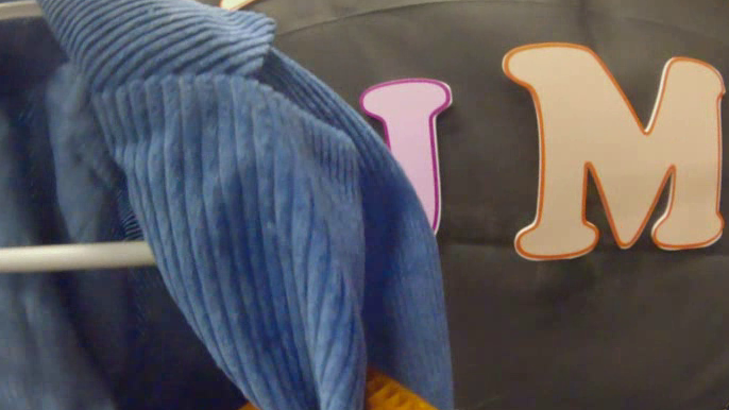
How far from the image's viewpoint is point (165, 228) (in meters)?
0.07

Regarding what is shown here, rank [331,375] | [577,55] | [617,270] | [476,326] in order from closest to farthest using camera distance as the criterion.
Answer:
[331,375] → [577,55] → [617,270] → [476,326]

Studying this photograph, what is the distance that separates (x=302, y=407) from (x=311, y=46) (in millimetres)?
523

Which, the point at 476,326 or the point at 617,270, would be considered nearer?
the point at 617,270

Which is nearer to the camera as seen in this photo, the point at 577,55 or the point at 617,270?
the point at 577,55

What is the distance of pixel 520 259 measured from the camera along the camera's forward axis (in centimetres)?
40.5

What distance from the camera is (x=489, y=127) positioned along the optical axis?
393 mm

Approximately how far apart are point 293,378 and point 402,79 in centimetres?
42.7

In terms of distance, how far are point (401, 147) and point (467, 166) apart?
3.53 inches

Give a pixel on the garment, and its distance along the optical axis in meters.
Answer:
(247, 241), 0.080 meters

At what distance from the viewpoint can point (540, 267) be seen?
0.40m

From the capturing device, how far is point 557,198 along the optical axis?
1.203 ft

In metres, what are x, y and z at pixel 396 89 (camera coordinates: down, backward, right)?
(-0.173, -0.424, 0.045)

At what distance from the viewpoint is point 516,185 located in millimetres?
391

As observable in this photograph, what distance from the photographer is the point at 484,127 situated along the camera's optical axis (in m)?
0.40

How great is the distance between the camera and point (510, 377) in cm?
42.3

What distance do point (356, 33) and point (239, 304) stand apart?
0.48 metres

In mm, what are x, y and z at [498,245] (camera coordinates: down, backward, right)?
(57, -414, 176)
